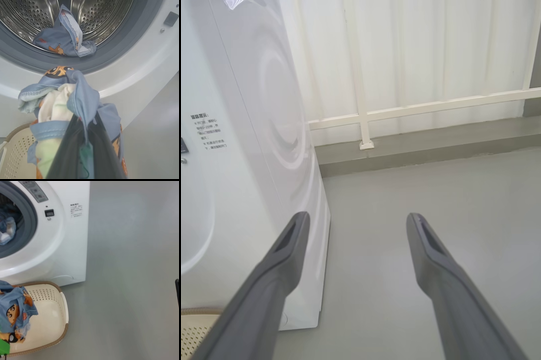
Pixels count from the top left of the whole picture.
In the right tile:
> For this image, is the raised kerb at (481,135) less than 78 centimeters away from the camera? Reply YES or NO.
NO.
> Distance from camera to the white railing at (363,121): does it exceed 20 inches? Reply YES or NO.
YES.
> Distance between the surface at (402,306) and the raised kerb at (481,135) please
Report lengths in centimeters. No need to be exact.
96
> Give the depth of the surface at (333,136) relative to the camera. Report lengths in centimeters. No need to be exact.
132
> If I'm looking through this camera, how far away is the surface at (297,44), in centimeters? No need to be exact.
107
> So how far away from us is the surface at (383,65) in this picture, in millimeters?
1155
